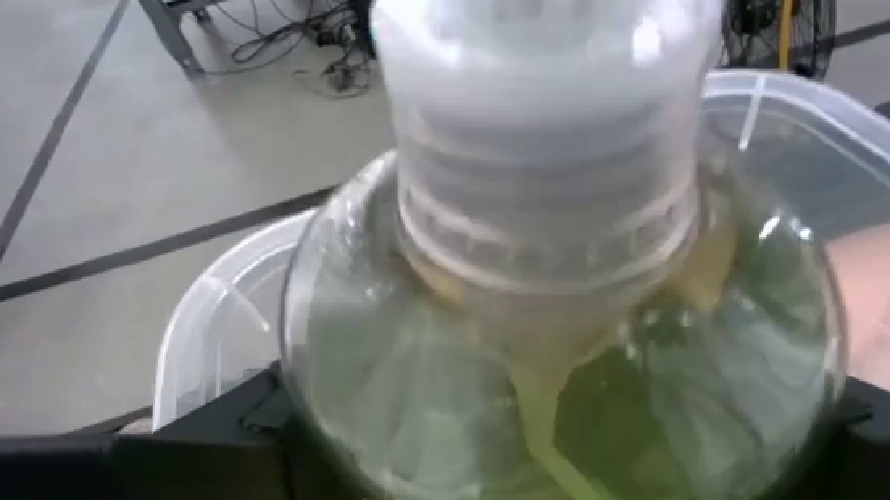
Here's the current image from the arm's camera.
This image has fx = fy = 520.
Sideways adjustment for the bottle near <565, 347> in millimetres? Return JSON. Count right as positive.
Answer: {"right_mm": 2}
